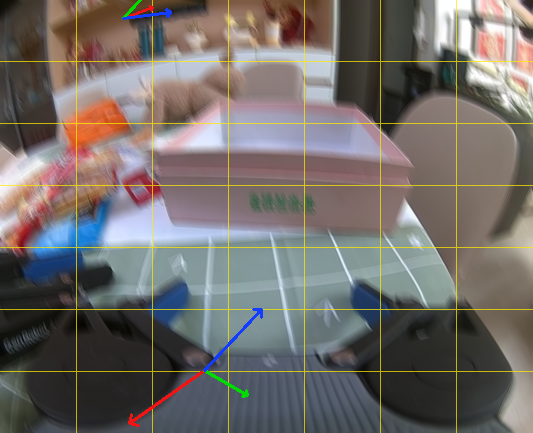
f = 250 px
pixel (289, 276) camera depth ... 165 mm
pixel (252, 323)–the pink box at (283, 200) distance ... 93 mm
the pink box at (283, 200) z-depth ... 186 mm
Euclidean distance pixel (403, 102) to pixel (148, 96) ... 1927 mm
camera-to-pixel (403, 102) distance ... 1602 mm
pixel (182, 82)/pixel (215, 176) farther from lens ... Pixel (182, 82)
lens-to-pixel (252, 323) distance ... 137 mm
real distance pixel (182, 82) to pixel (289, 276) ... 462 mm
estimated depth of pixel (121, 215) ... 220 mm
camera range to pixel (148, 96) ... 406 mm
